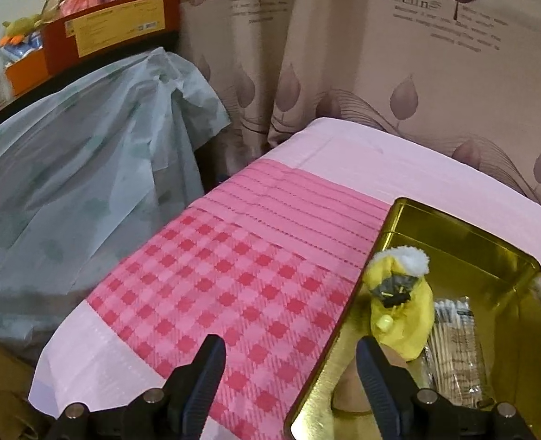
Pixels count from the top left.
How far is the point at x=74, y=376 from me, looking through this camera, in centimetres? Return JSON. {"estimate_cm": 17.5}
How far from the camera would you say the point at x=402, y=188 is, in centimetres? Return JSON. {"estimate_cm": 35.6}
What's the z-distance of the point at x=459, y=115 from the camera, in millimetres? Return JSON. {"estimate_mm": 395}
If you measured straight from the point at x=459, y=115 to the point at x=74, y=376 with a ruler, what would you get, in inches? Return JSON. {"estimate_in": 24.8}
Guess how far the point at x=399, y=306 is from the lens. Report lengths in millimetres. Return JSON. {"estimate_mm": 182}
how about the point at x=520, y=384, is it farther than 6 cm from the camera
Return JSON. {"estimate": true}
